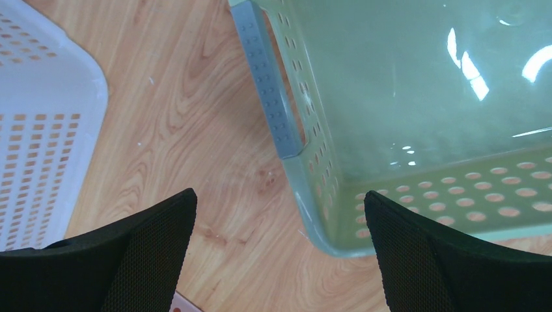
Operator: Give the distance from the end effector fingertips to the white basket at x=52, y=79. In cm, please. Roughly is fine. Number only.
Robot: 23
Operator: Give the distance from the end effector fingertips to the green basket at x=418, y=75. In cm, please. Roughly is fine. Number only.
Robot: 13
